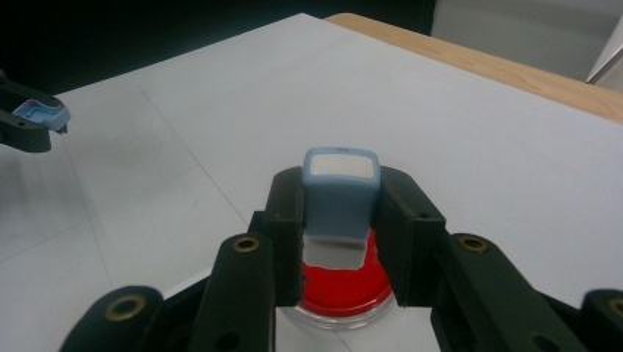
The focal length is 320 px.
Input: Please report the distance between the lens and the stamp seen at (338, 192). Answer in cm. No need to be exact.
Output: Close to 9 centimeters.
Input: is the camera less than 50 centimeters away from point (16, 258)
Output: Yep.
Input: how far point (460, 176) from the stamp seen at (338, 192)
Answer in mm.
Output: roughly 185 millimeters
